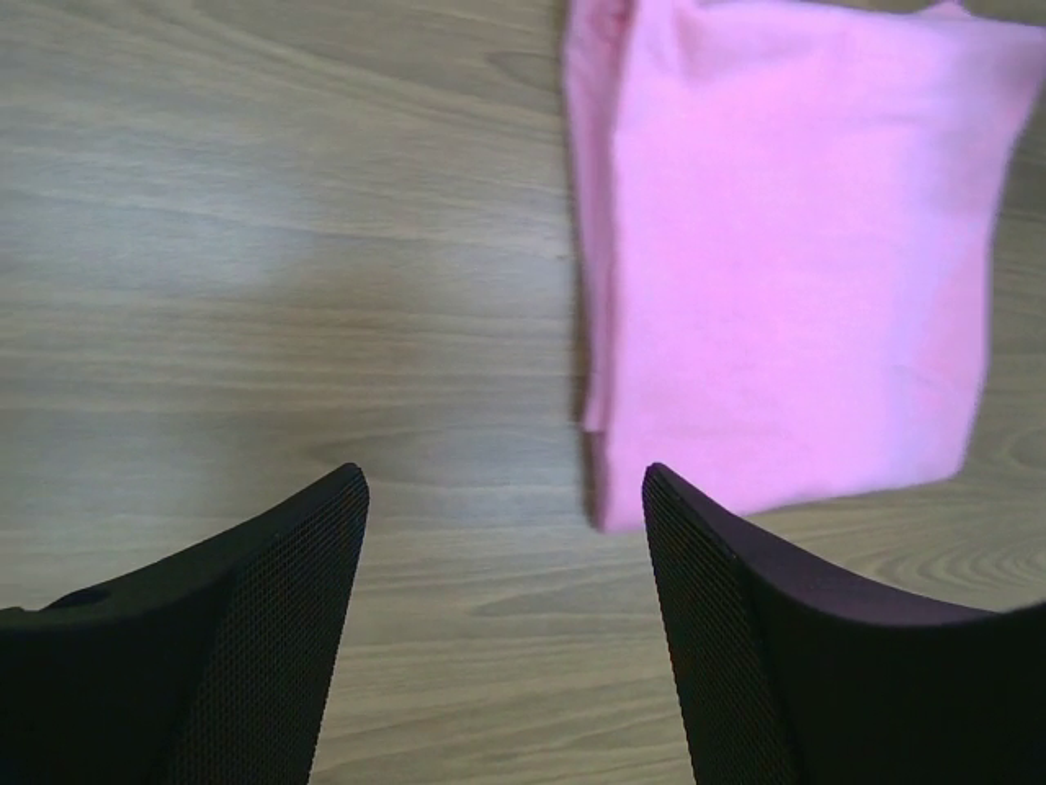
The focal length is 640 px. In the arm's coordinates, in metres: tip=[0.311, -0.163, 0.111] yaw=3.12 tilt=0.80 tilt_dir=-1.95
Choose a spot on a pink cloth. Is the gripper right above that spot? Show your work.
Pink cloth: pixel (790, 162)
Going straight down, the gripper lands at: (423, 405)
Offset right in the image ≈ 0.155 m
Offset up in the image ≈ 0.096 m
Image right, in the arm's axes = (cos(yaw), sin(yaw)) = (cos(3.12), sin(3.12)) = (-1.000, 0.022)
Image up, in the arm's axes = (-sin(yaw), cos(yaw)) = (-0.022, -1.000)
Move = offset right × image right + offset up × image up = 0.155 × (-1.000, 0.022) + 0.096 × (-0.022, -1.000) = (-0.157, -0.093) m
Goal = tip + move = (0.311, -0.163) + (-0.157, -0.093) = (0.154, -0.256) m
Distance to move = √((-0.157)² + (-0.093)²) = 0.182 m
Lined up (within 0.02 m)? 0.182 ≥ 0.02, so no
